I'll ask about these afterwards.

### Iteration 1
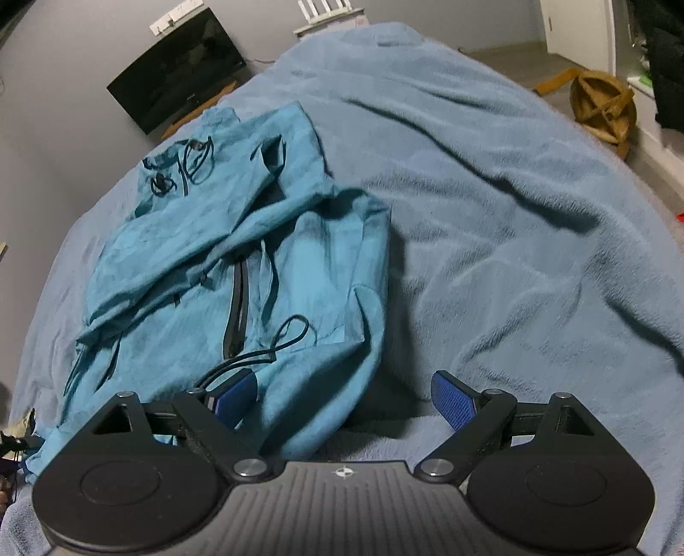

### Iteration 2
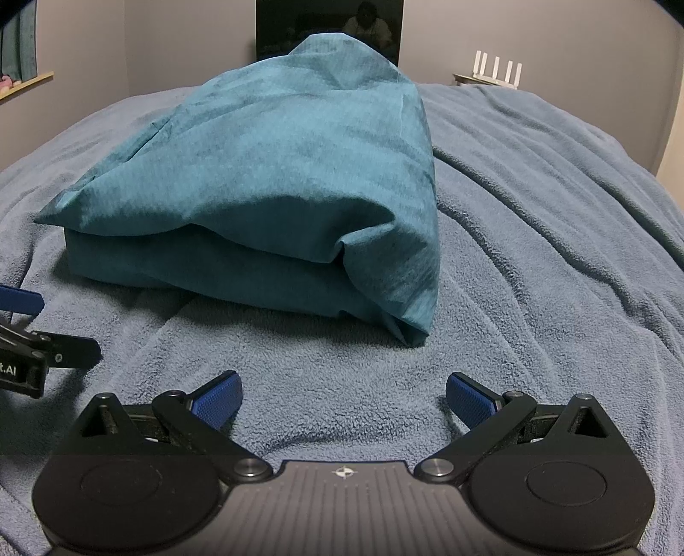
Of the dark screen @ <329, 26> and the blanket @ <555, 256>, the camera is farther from the dark screen.
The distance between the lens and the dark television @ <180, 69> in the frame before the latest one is 1.43 metres.
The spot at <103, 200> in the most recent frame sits 0.16 metres from the camera.
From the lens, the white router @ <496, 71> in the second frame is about 1.51 metres away.
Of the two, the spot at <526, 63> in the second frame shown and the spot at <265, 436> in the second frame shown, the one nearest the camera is the spot at <265, 436> in the second frame shown.
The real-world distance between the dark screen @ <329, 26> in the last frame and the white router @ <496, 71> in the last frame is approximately 1.07 metres.
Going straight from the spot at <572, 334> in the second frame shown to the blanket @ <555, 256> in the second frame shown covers 0.10 metres.
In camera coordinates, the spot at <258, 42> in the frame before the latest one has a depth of 1.54 metres.
